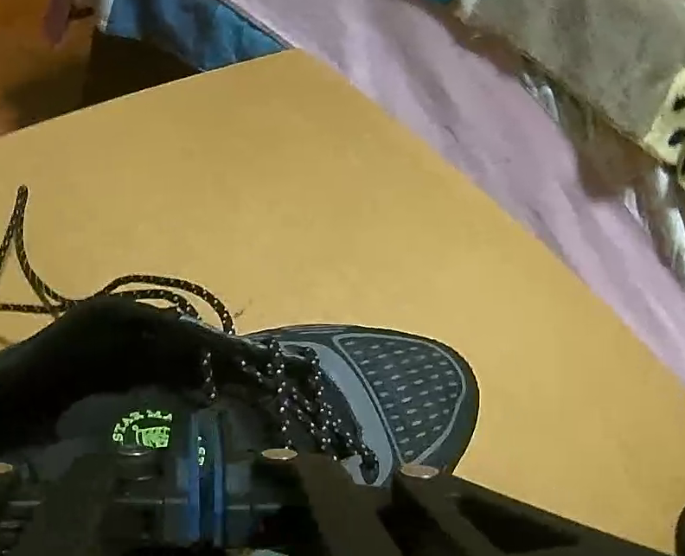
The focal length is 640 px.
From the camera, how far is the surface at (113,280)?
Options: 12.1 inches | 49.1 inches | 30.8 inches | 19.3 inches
12.1 inches

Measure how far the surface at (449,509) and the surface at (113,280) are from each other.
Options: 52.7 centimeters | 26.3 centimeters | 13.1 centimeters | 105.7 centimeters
26.3 centimeters

